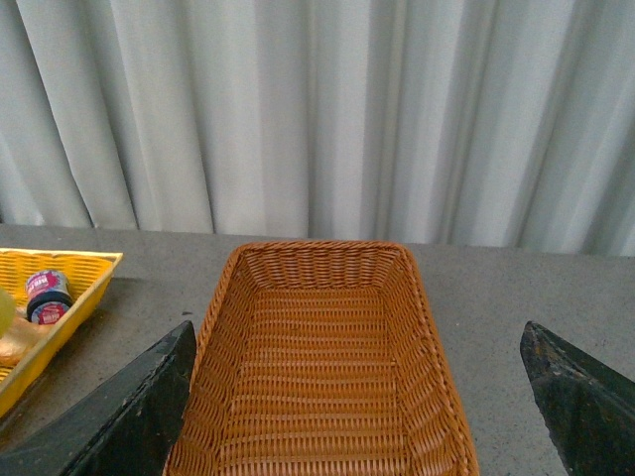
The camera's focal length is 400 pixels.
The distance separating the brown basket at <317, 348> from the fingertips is 0.368 metres.
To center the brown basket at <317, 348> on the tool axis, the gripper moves 0.009 metres left and 0.263 metres down.
